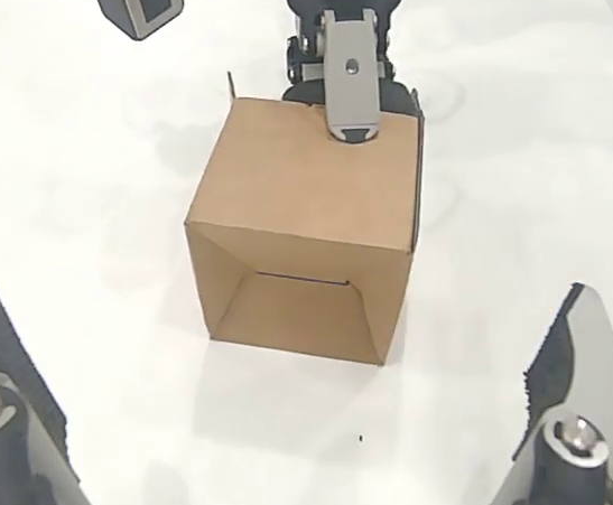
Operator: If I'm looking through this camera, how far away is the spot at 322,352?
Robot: 24.2 centimetres
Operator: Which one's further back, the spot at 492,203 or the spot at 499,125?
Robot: The spot at 499,125
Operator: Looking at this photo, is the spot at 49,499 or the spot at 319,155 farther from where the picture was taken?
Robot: The spot at 319,155
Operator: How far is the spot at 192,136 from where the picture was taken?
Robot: 35.4 centimetres
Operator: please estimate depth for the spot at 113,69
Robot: 41.0 centimetres
